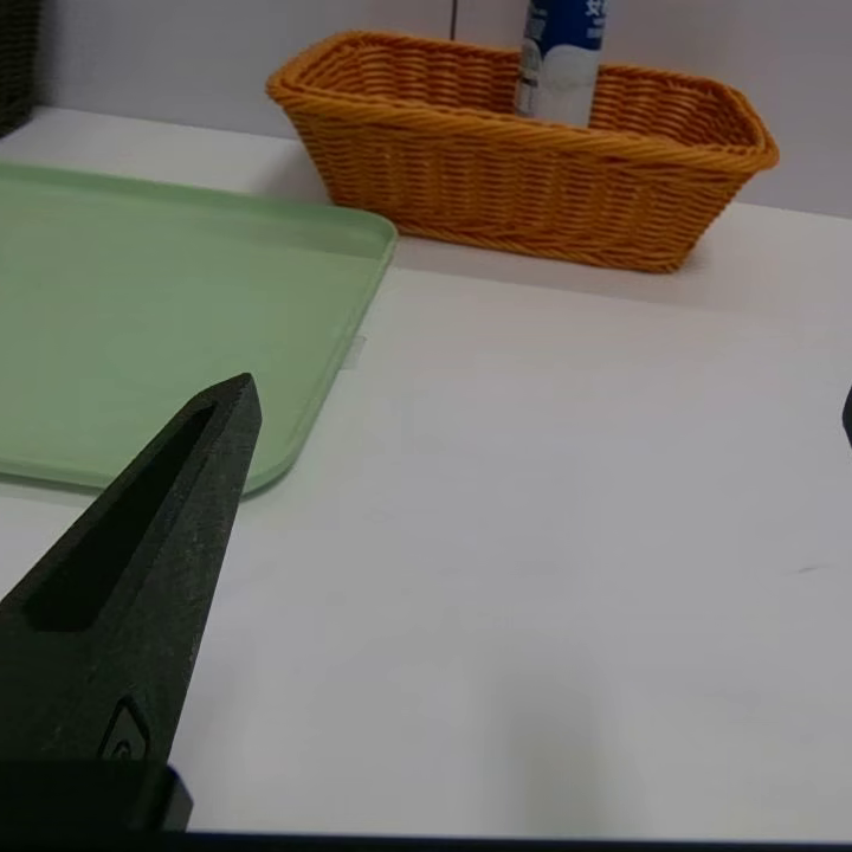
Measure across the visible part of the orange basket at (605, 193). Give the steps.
Actual span ≈ 25.6 cm
Edge pixels: (292, 121), (743, 184)
Span in the image = sqrt((743 - 292)^2 + (184 - 121)^2) = 455 px
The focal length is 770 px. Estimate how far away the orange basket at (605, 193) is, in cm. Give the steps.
Distance from the camera = focal length * actual span / span in the image = 770 * 25.6 / 455 = 43.3 cm
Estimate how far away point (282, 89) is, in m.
0.427
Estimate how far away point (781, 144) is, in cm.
58.9
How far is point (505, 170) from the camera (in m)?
0.437
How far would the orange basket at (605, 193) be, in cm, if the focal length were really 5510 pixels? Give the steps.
Distance from the camera = focal length * actual span / span in the image = 5510 * 25.6 / 455 = 310.0 cm
